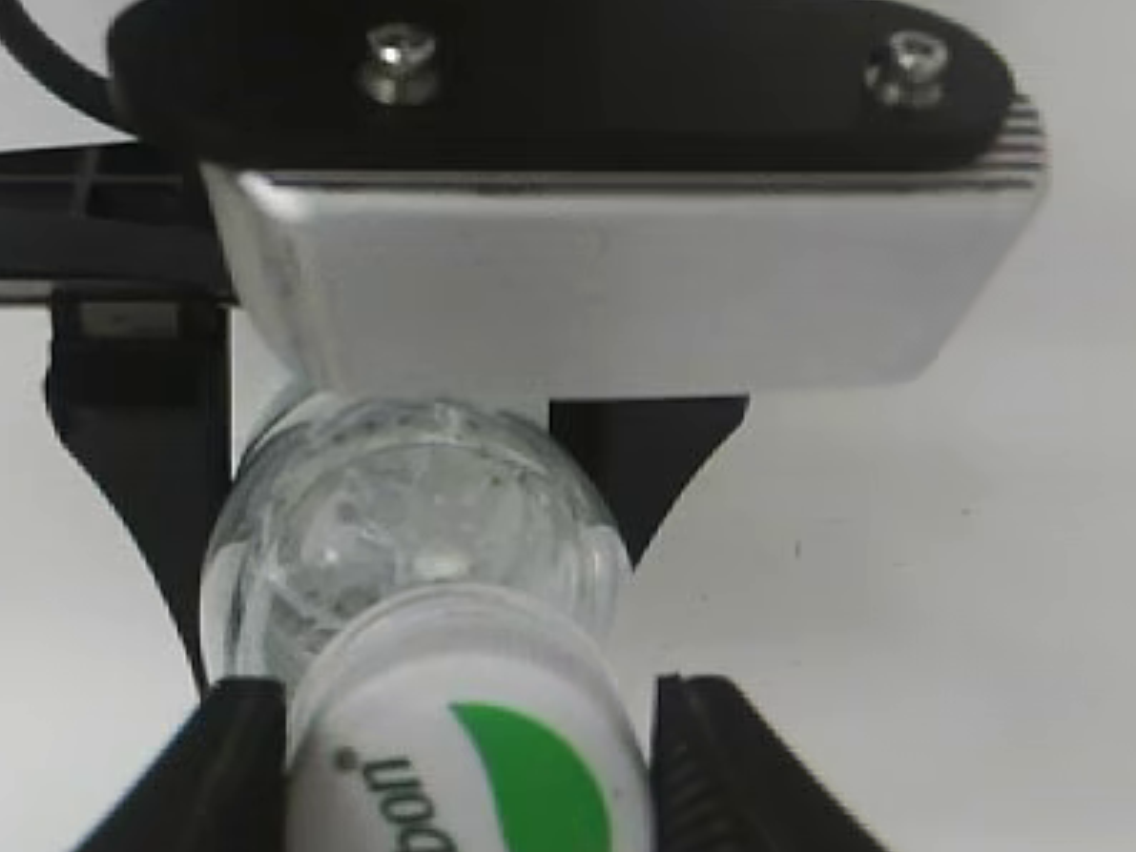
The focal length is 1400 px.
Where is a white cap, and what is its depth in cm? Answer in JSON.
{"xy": [470, 799], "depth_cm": 10.5}
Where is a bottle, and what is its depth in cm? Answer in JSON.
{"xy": [413, 556], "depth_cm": 16.4}
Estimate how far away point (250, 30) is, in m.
0.115
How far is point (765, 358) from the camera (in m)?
0.122
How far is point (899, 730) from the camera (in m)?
0.307
